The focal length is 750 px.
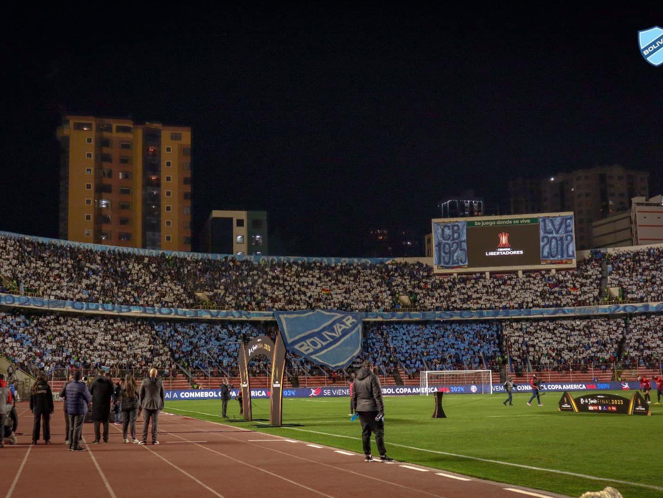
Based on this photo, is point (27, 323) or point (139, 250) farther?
point (139, 250)

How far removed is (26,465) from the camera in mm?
15034

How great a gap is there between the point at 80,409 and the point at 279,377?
9.40 meters

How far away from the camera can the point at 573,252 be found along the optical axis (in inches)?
3069

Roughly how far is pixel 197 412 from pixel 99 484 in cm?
2668

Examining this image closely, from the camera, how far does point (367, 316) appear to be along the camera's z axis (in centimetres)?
7308

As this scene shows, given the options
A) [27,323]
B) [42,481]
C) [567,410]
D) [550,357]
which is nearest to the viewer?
[42,481]

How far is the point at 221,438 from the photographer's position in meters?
21.8

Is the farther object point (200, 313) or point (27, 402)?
point (200, 313)

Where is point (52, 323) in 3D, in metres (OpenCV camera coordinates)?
(-22.74, 6.03, 60.74)

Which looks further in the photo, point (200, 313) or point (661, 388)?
point (200, 313)

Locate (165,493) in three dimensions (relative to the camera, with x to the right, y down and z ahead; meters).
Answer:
(-2.47, 3.65, 11.13)

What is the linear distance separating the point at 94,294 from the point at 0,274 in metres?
8.45

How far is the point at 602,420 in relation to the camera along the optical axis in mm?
28201

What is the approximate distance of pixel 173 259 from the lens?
7478 centimetres

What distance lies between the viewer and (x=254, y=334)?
7114 cm

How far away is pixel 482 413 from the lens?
3435cm

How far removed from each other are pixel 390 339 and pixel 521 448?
5571cm

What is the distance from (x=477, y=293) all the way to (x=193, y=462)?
65418mm

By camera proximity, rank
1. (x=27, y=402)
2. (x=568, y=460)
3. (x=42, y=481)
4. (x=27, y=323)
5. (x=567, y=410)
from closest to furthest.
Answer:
(x=42, y=481) < (x=568, y=460) < (x=567, y=410) < (x=27, y=402) < (x=27, y=323)

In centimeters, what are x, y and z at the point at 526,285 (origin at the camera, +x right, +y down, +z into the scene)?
(2048, 384, 7837)

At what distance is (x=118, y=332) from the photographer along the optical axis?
2528 inches

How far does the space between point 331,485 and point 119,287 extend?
5942cm
